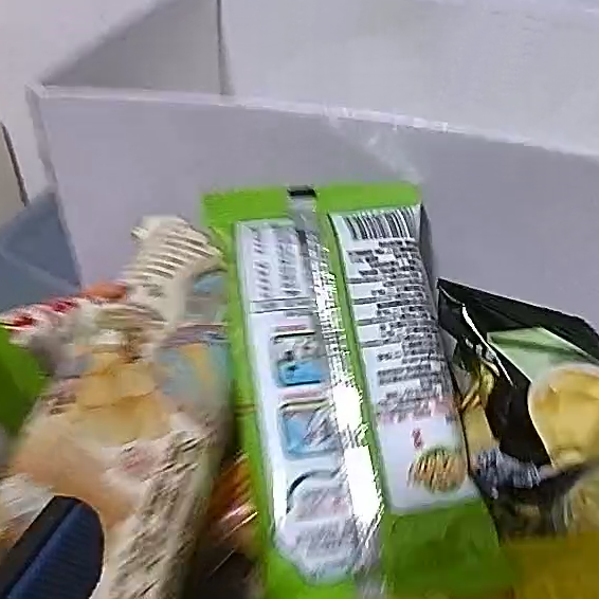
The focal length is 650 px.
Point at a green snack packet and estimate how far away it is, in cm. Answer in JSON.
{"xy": [370, 507], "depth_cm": 18.8}
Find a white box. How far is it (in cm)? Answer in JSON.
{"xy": [536, 120], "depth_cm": 41.9}
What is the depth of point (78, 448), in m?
0.171
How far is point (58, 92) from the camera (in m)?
0.247
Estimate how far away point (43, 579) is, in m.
0.084
